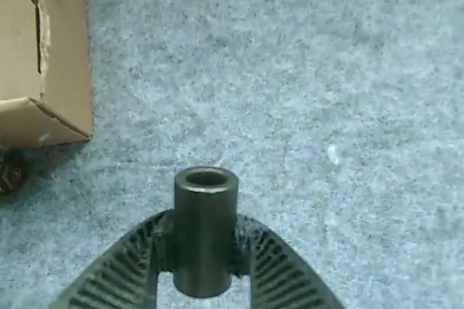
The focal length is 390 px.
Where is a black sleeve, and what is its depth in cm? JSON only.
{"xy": [205, 218], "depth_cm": 10.4}
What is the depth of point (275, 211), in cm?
17.9
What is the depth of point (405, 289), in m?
0.167
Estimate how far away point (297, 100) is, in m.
0.191
